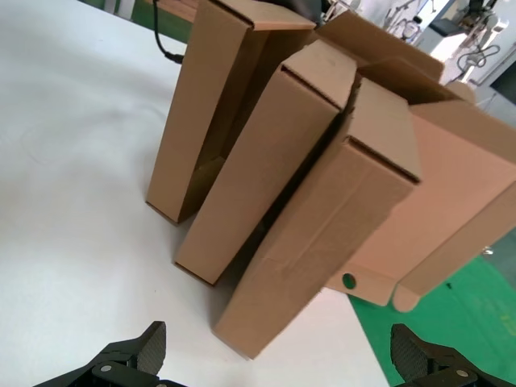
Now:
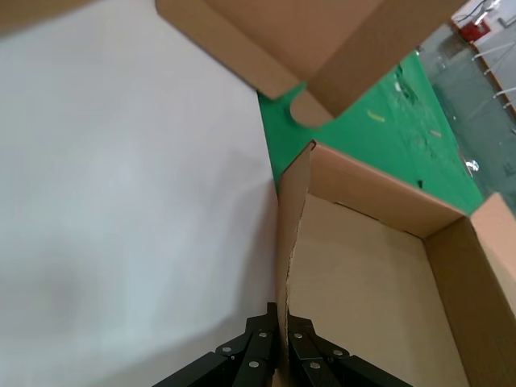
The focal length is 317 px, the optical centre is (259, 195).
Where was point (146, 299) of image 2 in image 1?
out of view
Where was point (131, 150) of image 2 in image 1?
[292, 332]
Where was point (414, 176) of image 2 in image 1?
[443, 280]
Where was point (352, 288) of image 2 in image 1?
out of view
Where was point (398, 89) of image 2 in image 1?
hidden
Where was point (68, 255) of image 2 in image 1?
out of view
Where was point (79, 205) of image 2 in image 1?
[285, 374]
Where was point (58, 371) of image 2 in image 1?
out of view
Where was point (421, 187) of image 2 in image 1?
[450, 288]
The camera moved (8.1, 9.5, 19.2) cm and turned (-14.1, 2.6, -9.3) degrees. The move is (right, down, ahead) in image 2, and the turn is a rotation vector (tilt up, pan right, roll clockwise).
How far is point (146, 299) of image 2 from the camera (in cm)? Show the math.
Match in image 1: out of view, so can't triangulate
Estimated depth ≈ 16.3 cm
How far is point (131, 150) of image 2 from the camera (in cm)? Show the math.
Match in image 1: (292, 332)
Lens distortion: small
Corrected for the turn = (292, 332) rotated by (14.1, -2.6, 9.3) degrees = (261, 249)
Shift in x = 261 - 131 = 130 px
Pixels from centre = 261 - 259 = 2 px
Depth = (focal length · move right - pixels from centre · move ahead) / shift = (317 · 8.1 - 2 · 19.2) / 130 = (2567.7 - 38.4) / 130 = 2529.3 / 130 = 19.5 cm
